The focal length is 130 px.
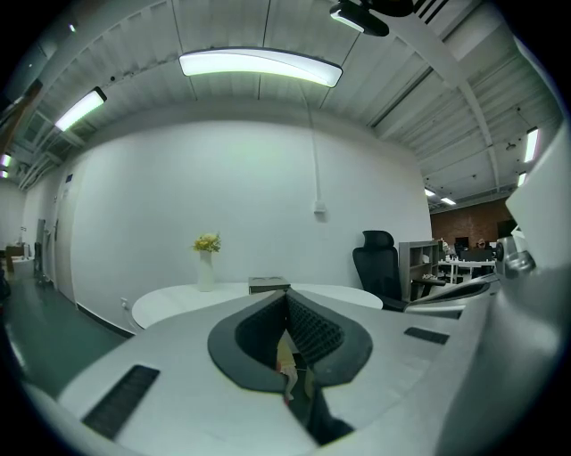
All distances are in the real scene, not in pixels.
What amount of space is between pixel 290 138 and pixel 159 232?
1423 millimetres

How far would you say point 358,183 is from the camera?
123.5 cm

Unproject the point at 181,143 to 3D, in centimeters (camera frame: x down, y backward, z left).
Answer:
(-78.2, -96.3, 97.4)

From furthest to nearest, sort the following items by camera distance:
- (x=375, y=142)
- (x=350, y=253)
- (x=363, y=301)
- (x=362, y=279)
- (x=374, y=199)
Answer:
(x=375, y=142), (x=374, y=199), (x=350, y=253), (x=362, y=279), (x=363, y=301)

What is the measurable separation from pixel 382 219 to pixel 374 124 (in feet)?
4.792

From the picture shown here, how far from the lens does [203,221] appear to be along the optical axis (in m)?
0.922

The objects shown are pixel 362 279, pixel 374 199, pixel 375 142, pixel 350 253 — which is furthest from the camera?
pixel 375 142

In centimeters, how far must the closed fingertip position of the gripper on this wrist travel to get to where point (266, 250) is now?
89.0

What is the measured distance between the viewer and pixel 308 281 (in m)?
1.000

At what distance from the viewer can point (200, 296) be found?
593mm

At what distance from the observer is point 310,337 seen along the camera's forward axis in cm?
7.2

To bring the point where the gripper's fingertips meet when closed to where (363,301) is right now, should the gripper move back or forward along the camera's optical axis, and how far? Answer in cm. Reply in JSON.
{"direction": "forward", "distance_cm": 46.4}

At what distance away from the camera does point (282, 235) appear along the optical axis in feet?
3.340

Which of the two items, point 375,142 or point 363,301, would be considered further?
point 375,142

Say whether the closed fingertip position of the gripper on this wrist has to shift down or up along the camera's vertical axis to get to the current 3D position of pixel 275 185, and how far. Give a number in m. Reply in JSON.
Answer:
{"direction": "up", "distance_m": 0.387}

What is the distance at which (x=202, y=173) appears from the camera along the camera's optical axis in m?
0.969

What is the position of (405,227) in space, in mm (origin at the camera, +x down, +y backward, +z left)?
(13, -1300, -1444)

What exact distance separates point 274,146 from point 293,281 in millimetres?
1176

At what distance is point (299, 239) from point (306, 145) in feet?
2.972

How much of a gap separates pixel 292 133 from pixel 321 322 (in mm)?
1490

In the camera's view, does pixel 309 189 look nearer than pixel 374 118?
Yes

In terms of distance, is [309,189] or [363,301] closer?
[363,301]

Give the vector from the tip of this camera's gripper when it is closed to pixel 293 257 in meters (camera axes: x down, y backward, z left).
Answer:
(0.186, -0.898, -0.053)

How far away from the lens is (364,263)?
37.90 inches

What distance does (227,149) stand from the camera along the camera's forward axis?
3.394 feet

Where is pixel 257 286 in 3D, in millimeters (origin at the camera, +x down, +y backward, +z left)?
(340, -717, 157)

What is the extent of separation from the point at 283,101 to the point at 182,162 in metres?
1.290
